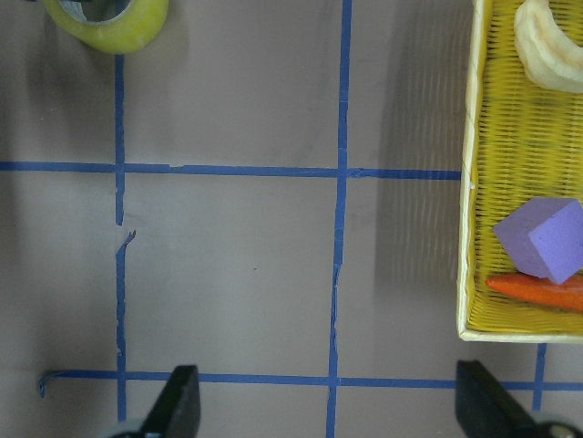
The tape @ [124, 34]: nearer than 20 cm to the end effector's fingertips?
no

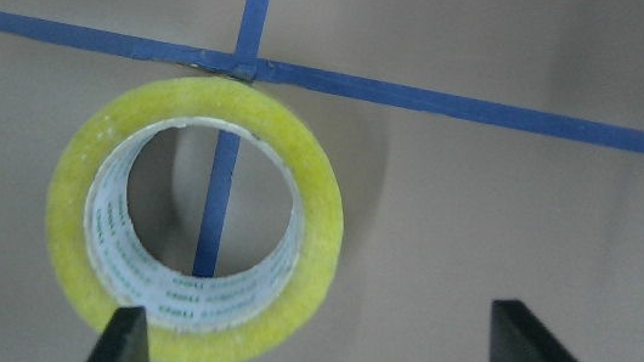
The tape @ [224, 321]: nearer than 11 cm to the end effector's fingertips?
yes

